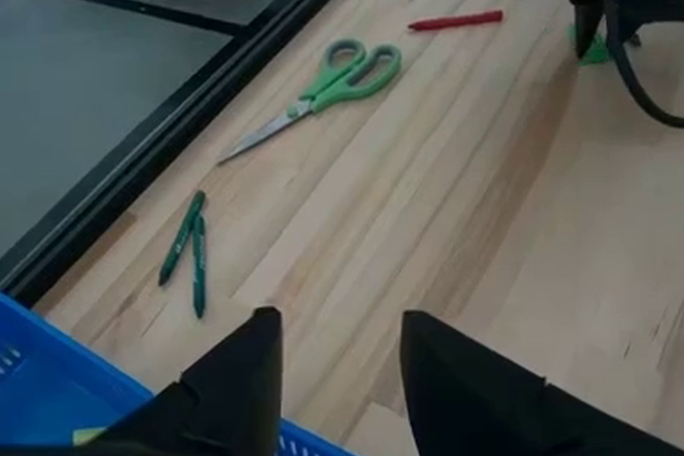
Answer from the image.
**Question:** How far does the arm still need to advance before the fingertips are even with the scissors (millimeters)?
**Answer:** about 423 mm

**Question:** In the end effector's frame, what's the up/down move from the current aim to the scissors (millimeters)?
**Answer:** up by 14 mm

